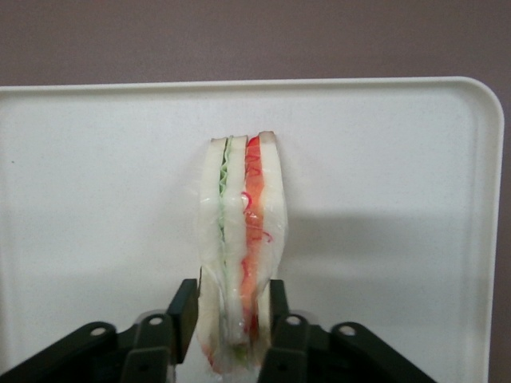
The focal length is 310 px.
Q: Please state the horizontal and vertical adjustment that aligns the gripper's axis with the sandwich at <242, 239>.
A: Right 0.4 cm, up 2.9 cm.
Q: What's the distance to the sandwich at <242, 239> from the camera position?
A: About 16.4 cm.
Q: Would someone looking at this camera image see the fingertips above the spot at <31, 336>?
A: Yes.
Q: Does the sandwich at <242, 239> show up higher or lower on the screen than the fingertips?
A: Higher.
